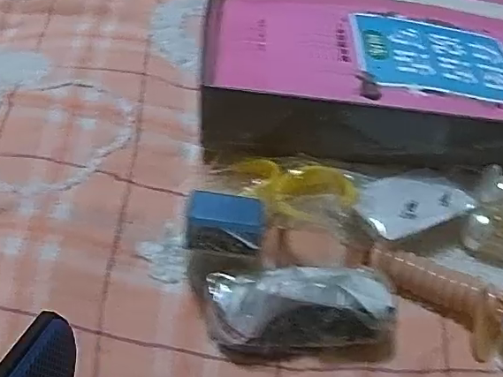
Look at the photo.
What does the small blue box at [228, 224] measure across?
3.0 centimetres.
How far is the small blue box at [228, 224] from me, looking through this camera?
21.1 centimetres.
